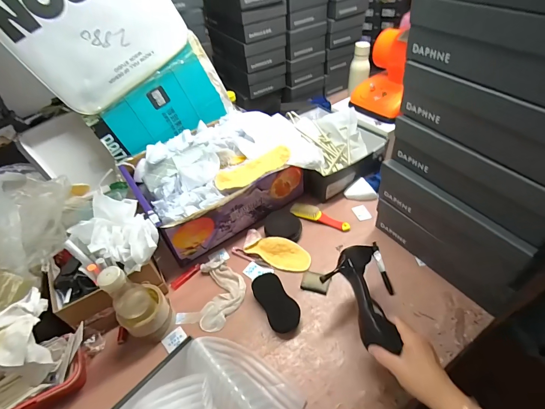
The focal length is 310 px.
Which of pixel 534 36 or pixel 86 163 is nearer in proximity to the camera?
pixel 534 36

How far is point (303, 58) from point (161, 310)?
3.116 ft

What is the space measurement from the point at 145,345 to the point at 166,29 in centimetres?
73.7

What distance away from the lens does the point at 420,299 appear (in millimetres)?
634

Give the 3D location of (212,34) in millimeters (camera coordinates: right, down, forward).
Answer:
(-218, -619, 1122)

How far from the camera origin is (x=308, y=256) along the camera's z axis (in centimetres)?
72.1

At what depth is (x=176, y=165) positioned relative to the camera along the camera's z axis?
0.762 m

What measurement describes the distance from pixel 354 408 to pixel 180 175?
597 mm

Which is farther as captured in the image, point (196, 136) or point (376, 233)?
point (196, 136)

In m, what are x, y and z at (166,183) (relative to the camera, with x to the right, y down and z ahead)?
(-0.253, -0.049, 0.731)

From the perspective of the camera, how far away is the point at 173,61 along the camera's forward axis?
2.648 feet

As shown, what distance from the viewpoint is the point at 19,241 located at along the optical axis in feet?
1.954

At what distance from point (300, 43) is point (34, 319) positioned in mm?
1056

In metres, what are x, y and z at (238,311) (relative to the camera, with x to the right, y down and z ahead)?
(-0.070, 0.224, 0.643)

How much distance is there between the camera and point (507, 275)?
509 millimetres

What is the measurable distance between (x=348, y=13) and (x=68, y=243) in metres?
1.081

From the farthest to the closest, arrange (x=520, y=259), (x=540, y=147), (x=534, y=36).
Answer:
(x=520, y=259) > (x=540, y=147) > (x=534, y=36)

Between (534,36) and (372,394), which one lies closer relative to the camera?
(534,36)

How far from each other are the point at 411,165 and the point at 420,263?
229 mm

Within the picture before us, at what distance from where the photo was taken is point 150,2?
28.99 inches

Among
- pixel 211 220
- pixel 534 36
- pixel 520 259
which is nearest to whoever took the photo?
pixel 534 36

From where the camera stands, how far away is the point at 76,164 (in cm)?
81.2

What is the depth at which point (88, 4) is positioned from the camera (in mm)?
669
